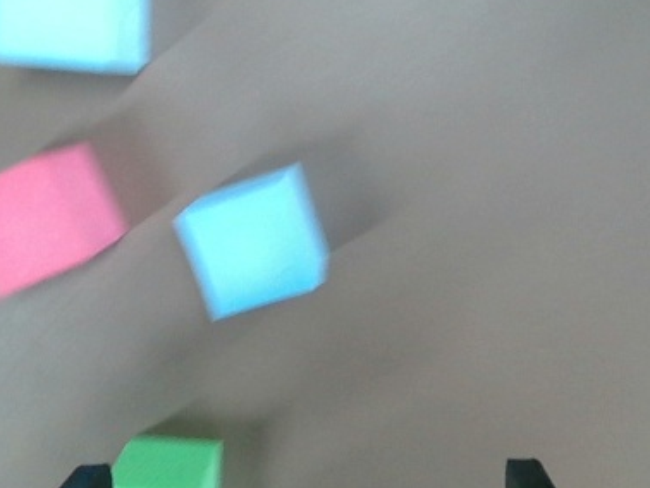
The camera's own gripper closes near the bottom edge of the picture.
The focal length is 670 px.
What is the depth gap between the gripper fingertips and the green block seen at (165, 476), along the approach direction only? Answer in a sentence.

In the pointing direction, the distance still to close between the jaws and the green block seen at (165, 476) is 23.2 centimeters.

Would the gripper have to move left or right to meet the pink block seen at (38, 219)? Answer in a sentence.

Relative to the gripper, the pink block seen at (38, 219) is on the left.

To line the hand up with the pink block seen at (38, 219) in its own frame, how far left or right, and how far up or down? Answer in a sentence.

The alignment correction needed for the pink block seen at (38, 219) in gripper coordinates is 15.4 centimeters left and 4.4 centimeters up.

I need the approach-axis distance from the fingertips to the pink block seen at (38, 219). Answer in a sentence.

Depth-wise, along the approach, the pink block seen at (38, 219) lies in front of the fingers by 19.3 centimeters.

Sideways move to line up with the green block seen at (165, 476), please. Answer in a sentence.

The off-center distance of the green block seen at (165, 476) from the gripper centerline is 10.3 centimeters left.

